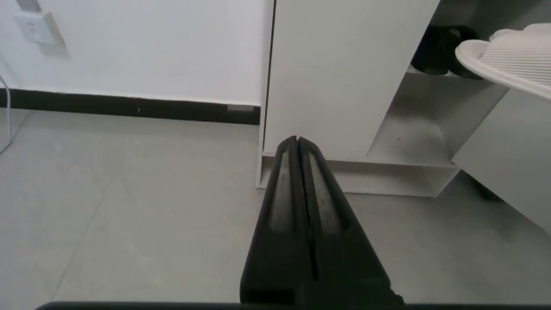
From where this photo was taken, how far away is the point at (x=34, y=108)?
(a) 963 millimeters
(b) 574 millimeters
(a)
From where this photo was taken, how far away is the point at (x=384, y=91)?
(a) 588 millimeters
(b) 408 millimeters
(a)
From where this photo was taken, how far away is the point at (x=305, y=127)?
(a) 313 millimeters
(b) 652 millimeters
(b)
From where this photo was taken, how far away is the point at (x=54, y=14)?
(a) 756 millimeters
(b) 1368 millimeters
(a)
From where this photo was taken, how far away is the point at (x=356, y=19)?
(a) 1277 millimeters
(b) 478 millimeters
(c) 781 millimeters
(b)
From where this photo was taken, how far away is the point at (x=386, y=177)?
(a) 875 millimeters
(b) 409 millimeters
(a)
